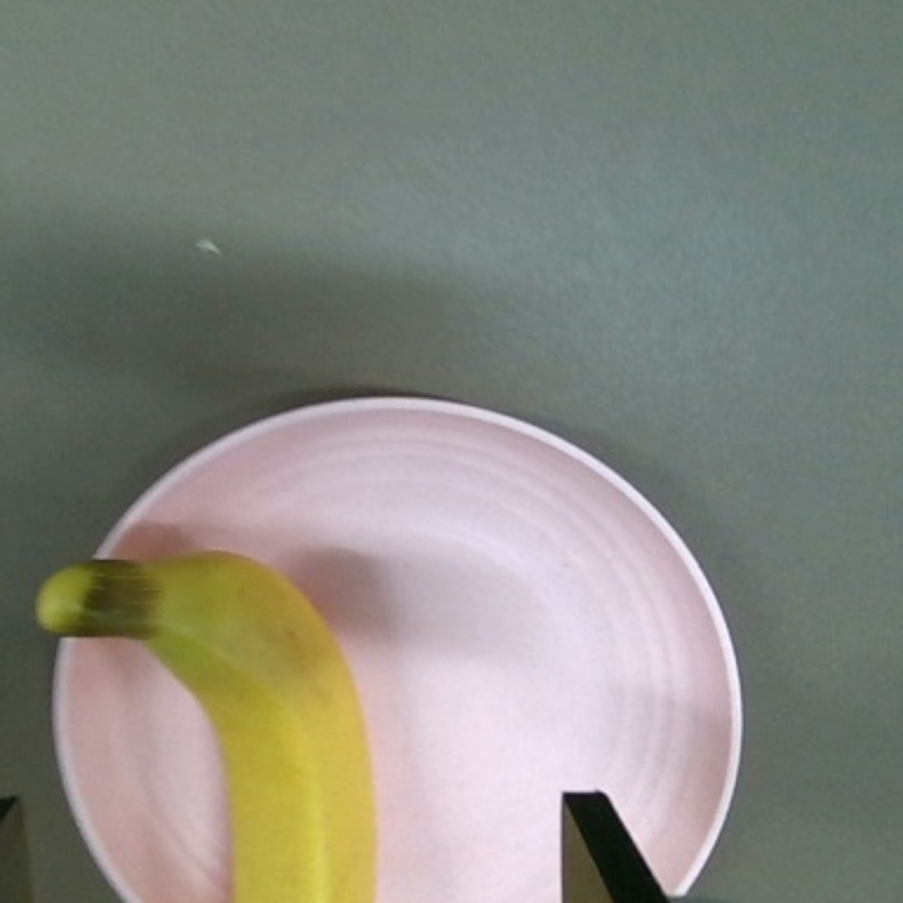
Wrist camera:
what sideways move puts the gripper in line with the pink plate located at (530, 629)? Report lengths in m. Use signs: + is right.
0.063

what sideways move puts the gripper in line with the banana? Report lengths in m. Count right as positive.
-0.019

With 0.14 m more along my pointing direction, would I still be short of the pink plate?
No.

